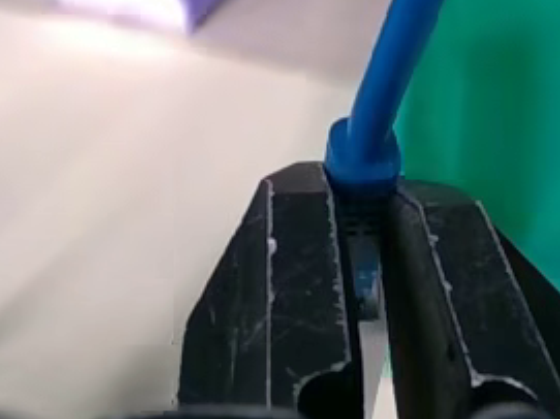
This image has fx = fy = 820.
(1) What distance is point (44, 219) from the camera at?
Solution: 14.1 inches
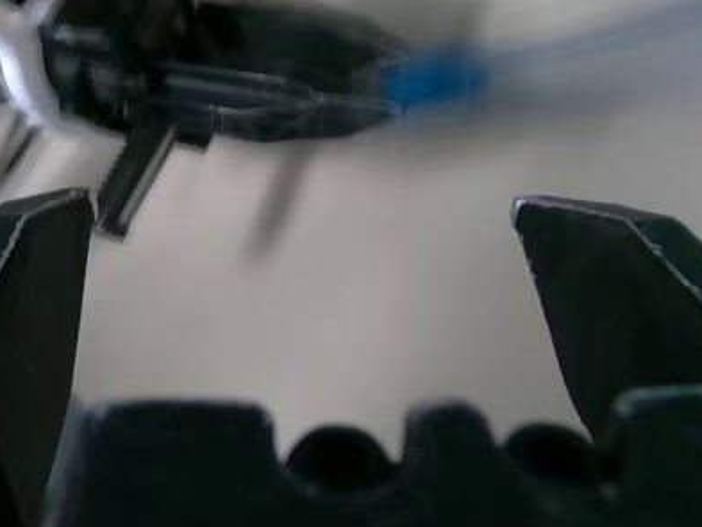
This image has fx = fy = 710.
(2) What distance is point (243, 11) from the camera at?
Solution: 7.5 inches
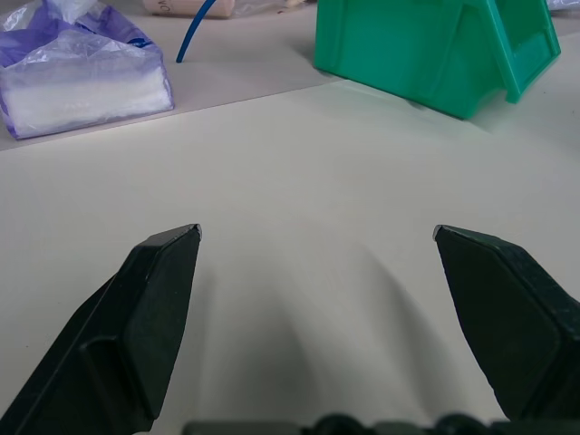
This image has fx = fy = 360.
(3) What distance is point (283, 91) from the camera at?
Solution: 11.2 inches
